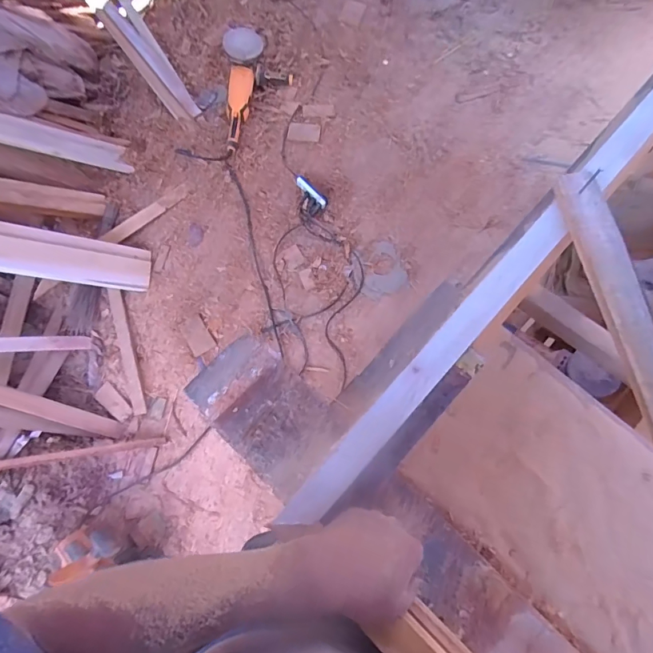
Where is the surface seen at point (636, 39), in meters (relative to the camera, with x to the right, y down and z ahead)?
(1.253, -1.163, 1.658)

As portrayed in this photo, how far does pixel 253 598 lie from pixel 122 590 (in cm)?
9.5

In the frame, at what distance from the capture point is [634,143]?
50.1 centimetres

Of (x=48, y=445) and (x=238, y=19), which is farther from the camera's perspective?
(x=238, y=19)

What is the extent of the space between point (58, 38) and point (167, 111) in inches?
21.21

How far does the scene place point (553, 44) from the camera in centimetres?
174.9

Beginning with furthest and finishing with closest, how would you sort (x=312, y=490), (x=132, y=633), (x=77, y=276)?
(x=77, y=276) → (x=312, y=490) → (x=132, y=633)

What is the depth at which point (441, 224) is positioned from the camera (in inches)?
58.35

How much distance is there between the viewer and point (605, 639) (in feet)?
1.471

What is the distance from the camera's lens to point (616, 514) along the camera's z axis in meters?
0.478

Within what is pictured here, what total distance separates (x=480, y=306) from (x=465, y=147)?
1409 mm

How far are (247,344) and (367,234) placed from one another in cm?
104.7

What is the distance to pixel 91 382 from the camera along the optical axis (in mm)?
1379

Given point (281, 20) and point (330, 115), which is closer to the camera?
point (330, 115)

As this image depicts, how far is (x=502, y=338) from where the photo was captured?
542 mm

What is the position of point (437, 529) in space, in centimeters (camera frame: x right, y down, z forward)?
(12.5, 23.0, 46.3)

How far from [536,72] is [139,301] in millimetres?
1846

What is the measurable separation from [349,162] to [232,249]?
0.579m

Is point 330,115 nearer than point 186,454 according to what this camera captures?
No

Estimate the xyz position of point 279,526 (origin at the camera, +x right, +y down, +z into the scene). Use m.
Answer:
(-0.045, 0.193, 0.395)

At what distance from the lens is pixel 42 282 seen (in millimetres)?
1398

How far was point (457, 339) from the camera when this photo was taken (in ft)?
1.418

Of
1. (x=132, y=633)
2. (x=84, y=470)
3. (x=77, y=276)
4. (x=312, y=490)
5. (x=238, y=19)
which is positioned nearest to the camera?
(x=132, y=633)
